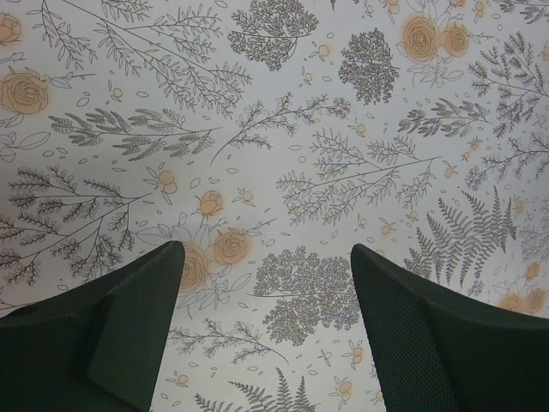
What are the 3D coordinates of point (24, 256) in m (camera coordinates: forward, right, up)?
(0.229, -0.167, -0.032)

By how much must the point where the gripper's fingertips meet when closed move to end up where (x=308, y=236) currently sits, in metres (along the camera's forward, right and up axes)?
(0.141, 0.036, -0.006)

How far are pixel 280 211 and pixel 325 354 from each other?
143mm

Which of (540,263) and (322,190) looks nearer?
(322,190)

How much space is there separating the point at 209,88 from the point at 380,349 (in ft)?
0.697

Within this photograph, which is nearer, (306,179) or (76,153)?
(76,153)

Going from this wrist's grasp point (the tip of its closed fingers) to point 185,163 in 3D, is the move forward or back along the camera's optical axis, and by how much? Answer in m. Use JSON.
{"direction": "forward", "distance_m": 0.104}

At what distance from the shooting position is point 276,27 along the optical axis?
10.27 inches

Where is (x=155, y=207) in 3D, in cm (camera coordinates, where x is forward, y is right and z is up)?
(25.1, -8.4, 0.1)

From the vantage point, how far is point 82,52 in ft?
0.736

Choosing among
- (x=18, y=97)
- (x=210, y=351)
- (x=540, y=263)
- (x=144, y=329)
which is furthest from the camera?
(x=540, y=263)

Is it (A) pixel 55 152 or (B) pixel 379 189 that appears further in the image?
(B) pixel 379 189

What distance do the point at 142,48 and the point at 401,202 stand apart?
0.826 feet

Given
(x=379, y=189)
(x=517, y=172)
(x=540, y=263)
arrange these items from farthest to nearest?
(x=540, y=263)
(x=517, y=172)
(x=379, y=189)

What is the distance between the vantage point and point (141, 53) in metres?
0.235

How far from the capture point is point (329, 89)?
28.0 cm

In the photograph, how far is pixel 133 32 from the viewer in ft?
0.761

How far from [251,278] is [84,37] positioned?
21.3 cm

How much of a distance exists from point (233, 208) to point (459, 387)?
215 millimetres

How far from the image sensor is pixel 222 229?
0.268 m

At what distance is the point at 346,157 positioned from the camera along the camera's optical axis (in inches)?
11.51

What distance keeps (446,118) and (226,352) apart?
0.966ft

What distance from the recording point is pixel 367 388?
33.0 centimetres

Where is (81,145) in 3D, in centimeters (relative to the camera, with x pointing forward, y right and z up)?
(23.1, -12.9, 4.4)

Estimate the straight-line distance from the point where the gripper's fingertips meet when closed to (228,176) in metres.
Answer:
0.126

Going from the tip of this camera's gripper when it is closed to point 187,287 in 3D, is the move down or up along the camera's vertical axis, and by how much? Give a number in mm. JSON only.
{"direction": "down", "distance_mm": 44}

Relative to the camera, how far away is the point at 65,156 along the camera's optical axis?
229 millimetres
